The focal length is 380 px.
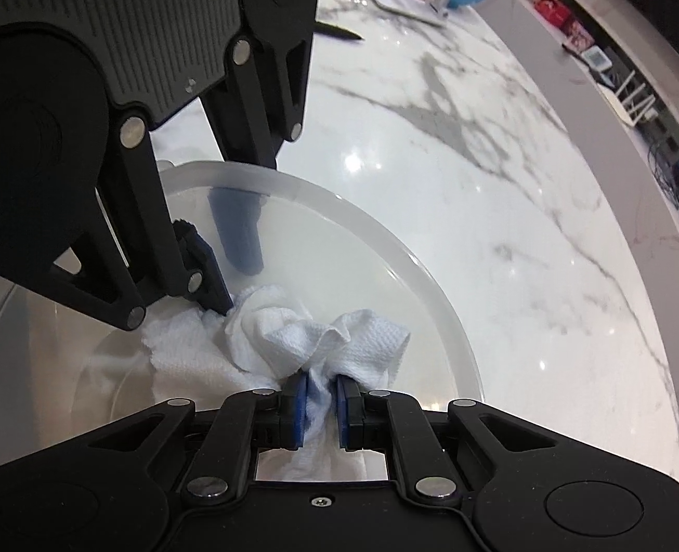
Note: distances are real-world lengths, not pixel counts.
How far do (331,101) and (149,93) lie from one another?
0.22 m

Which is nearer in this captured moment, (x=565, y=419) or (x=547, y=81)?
(x=565, y=419)

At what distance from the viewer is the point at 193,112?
20.9cm

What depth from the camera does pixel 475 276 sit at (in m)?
0.24

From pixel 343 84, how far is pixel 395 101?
46 millimetres

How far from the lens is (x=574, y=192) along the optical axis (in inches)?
14.58

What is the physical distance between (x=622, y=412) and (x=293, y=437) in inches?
12.85

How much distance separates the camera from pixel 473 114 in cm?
34.0

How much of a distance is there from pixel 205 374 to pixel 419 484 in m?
0.09

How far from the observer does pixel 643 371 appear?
0.30 metres

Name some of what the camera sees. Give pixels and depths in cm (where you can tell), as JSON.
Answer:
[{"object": "bowl", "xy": [424, 278]}, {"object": "pen", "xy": [337, 31], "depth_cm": 30.1}, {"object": "towel", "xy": [315, 332], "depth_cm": 12.0}]

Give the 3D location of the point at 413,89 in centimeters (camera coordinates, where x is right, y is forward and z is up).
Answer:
(6.7, 31.3, 16.6)

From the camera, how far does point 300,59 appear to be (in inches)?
4.20

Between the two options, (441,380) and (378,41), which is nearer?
(441,380)

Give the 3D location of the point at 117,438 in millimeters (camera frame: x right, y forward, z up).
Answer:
(-46, 67, -34)

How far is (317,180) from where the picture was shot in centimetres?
22.3

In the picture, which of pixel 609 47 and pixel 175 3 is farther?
pixel 609 47

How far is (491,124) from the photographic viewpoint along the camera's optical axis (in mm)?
346
